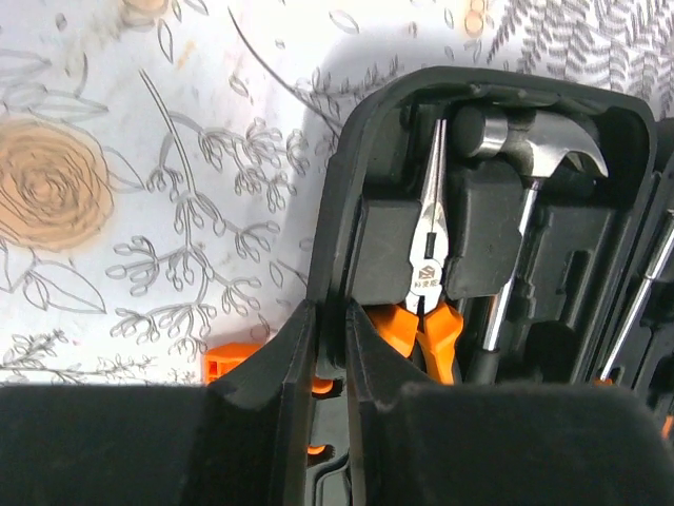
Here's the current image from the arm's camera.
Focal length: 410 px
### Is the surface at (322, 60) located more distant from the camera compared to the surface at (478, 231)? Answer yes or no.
No

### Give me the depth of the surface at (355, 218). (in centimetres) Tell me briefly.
About 13.8cm.

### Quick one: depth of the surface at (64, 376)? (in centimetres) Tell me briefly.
Somewhere near 14.3cm.

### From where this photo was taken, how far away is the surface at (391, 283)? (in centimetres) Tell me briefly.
15.2cm from the camera.

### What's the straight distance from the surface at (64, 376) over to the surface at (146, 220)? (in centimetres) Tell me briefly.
roughly 6.4cm

